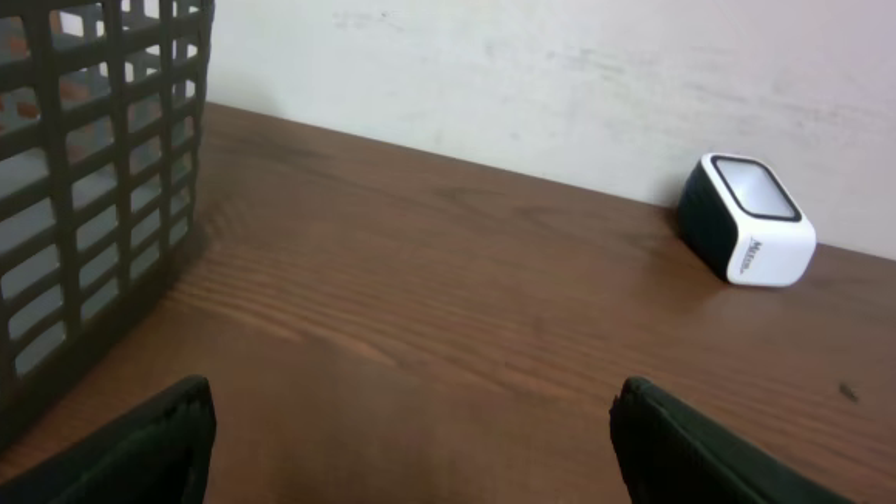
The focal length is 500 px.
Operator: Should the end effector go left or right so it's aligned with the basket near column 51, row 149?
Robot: Easy: left.
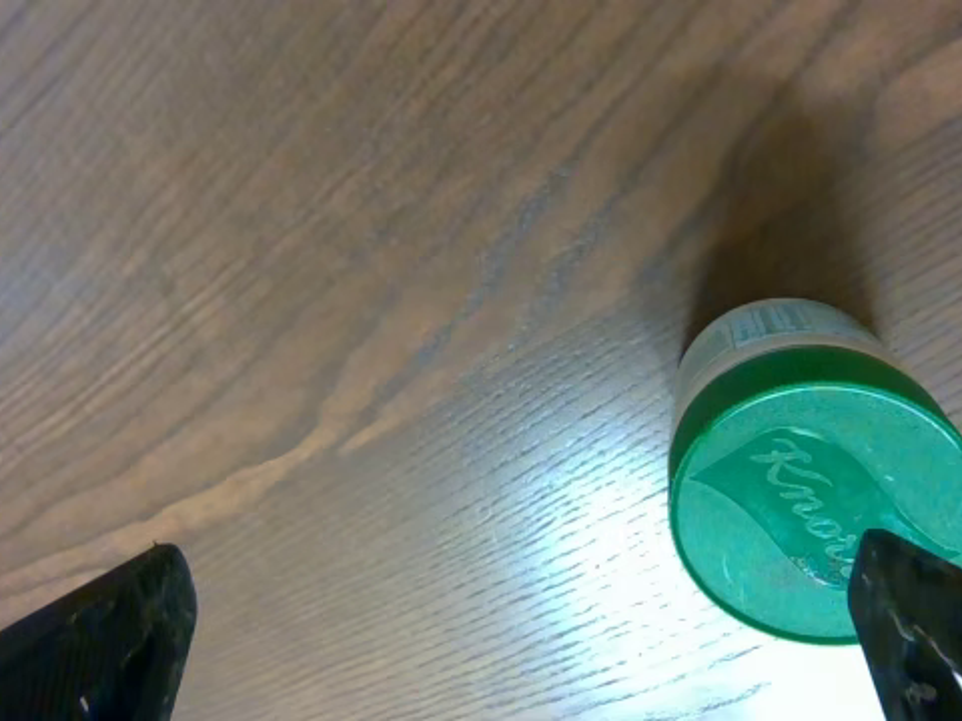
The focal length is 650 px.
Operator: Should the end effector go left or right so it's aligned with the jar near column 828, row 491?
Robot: Easy: right.
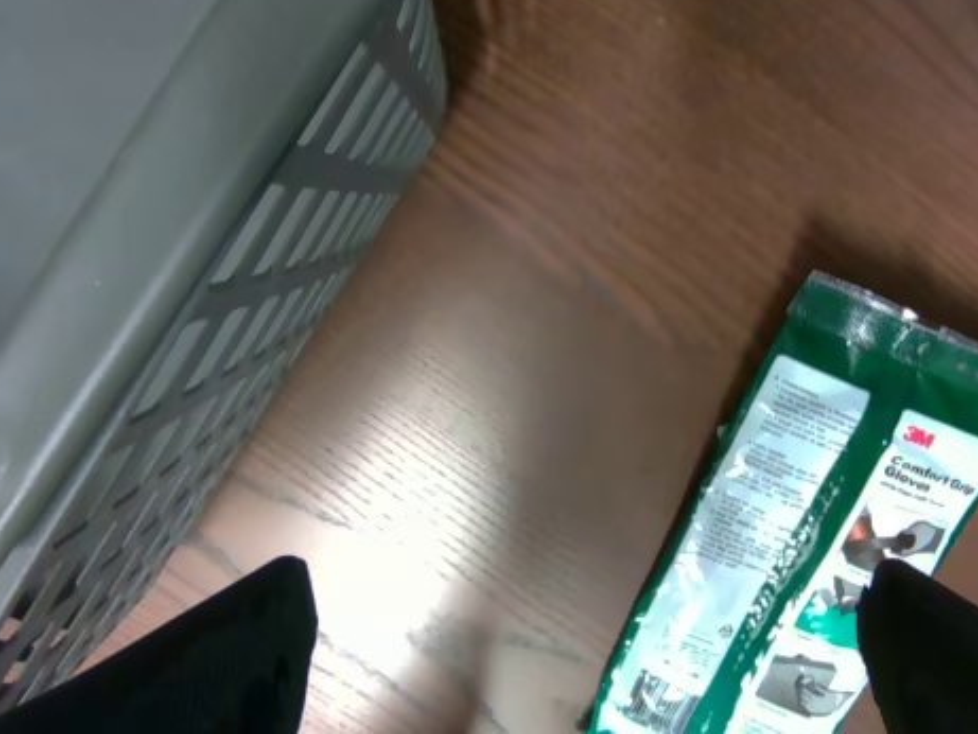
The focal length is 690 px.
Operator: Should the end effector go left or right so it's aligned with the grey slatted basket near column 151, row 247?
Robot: Easy: left.
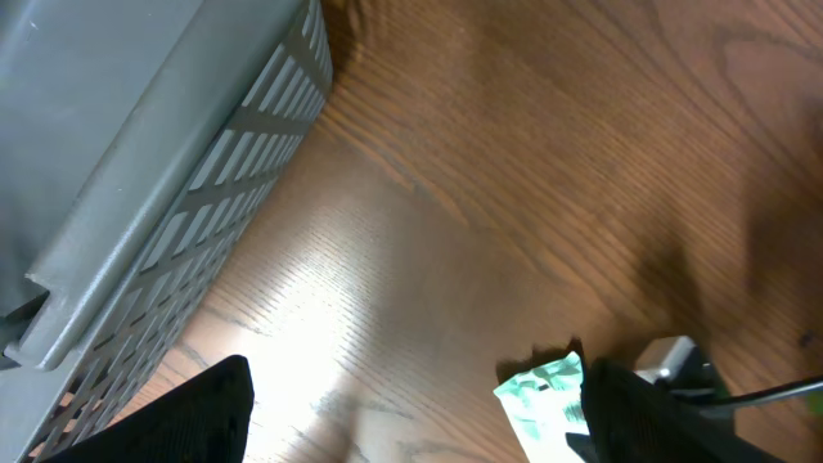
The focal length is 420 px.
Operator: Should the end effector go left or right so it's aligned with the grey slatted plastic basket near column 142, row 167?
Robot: Easy: left.
